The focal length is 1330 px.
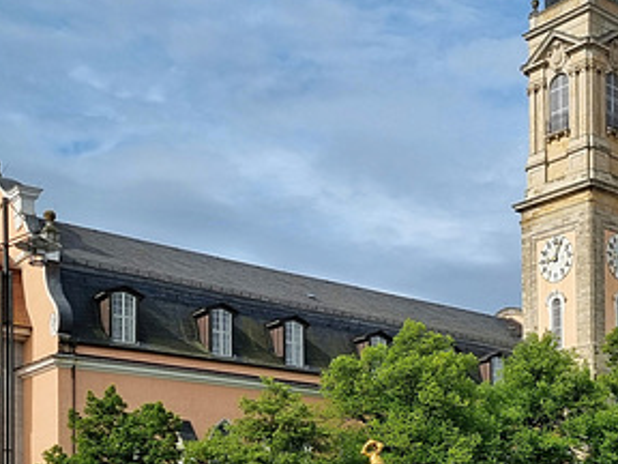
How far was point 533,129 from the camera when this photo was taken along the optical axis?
7525 cm

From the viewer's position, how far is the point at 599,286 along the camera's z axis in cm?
7025

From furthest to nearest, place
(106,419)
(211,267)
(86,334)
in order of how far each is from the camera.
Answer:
(211,267) → (86,334) → (106,419)

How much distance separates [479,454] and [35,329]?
20206 mm

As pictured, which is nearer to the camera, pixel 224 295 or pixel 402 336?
pixel 402 336

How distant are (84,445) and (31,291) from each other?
12579 millimetres

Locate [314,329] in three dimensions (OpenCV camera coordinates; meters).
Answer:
(0.29, 4.94, 67.85)

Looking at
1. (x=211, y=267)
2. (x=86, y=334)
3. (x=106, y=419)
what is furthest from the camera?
(x=211, y=267)

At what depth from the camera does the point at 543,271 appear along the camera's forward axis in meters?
73.5

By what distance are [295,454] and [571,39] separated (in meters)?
33.6

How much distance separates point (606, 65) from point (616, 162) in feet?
17.7

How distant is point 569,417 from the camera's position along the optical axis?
5426cm

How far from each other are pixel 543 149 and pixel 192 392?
2612 centimetres

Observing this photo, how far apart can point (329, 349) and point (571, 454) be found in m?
17.9

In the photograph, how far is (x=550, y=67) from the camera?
74302 millimetres

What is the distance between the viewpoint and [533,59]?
75.3 meters

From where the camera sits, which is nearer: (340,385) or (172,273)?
(340,385)

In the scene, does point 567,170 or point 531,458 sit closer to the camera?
point 531,458

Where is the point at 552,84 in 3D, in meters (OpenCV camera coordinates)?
(13.73, -8.32, 74.30)

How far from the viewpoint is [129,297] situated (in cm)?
5991

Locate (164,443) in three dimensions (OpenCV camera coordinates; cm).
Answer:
(-512, 754, 4847)

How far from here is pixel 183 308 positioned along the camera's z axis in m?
62.6

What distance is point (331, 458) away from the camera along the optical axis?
49.9m
